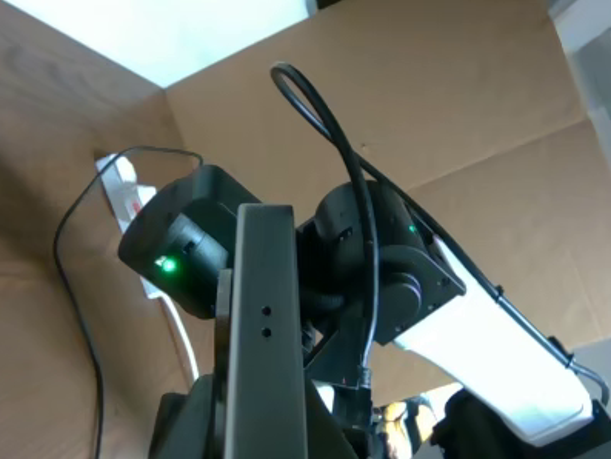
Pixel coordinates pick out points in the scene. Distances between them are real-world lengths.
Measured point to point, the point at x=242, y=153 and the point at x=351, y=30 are 34.4 cm apart.
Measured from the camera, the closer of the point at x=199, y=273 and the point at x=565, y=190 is the point at x=199, y=273.
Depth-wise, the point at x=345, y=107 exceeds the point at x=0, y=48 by 49.4 cm.
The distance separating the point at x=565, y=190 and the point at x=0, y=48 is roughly 97.2 cm.
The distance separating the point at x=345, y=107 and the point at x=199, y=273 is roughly 86.2 cm.
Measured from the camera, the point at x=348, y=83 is 105.0 cm away.
